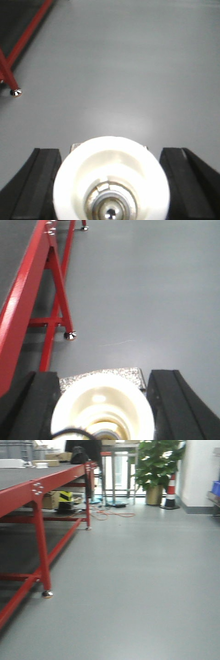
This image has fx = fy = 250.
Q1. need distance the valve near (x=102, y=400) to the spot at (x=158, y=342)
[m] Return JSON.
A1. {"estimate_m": 1.28}

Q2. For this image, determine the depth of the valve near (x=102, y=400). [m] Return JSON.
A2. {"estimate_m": 0.21}

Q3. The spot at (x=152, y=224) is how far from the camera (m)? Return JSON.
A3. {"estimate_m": 2.28}

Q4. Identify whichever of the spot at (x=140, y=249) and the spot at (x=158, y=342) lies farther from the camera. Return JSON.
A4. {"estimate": "spot at (x=140, y=249)"}

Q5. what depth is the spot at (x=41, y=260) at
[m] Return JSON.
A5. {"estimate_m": 0.84}

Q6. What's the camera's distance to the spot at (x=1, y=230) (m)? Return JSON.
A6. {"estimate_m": 0.89}

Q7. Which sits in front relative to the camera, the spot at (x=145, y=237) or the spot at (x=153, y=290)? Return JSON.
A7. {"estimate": "spot at (x=153, y=290)"}

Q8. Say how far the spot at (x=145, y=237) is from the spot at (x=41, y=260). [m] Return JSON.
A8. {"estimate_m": 1.52}

